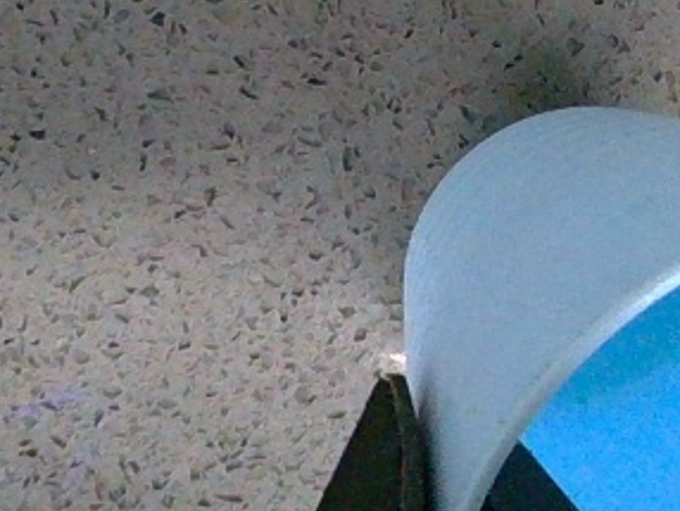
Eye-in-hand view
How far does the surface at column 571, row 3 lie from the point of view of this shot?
Close to 170 mm.

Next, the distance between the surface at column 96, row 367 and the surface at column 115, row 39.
Somewhere around 58 mm.

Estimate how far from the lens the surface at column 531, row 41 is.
Maybe 170 mm.

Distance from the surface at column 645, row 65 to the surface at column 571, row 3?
roughly 18 mm

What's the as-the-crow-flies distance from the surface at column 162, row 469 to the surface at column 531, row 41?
102 mm

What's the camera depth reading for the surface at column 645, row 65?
173 mm from the camera.

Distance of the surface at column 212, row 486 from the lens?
174 mm or so.

